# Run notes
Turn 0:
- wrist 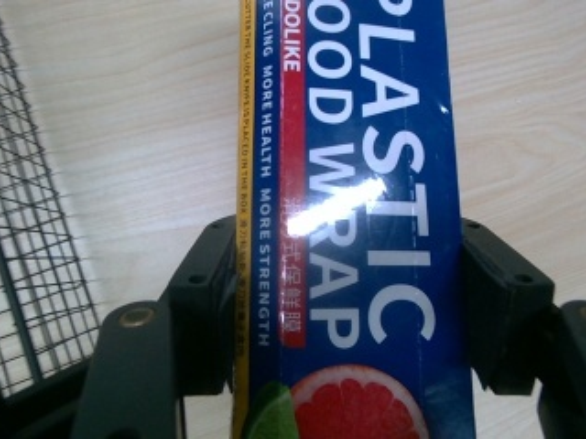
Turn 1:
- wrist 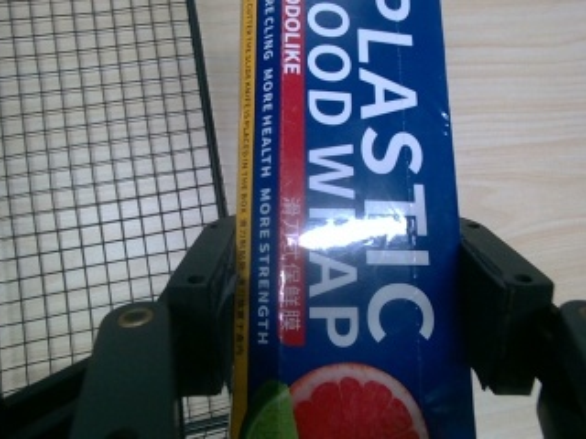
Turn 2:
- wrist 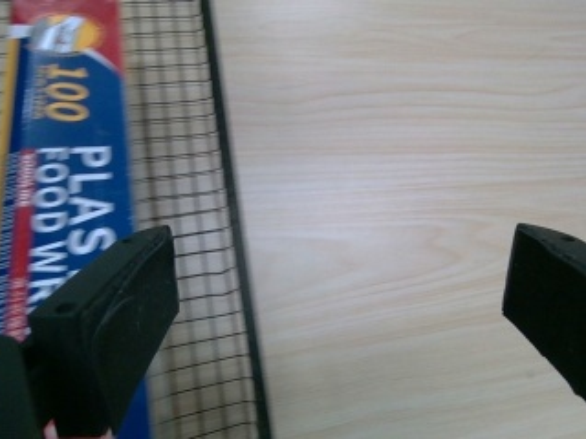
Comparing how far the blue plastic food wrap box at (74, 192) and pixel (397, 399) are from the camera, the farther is pixel (397, 399).
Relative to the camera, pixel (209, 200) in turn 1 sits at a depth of 26.4 centimeters.
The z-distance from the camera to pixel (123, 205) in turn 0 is 23.2 centimeters.
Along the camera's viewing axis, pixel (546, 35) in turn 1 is 30.0 centimeters out.
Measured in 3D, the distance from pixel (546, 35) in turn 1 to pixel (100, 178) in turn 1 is 34.3 centimeters.
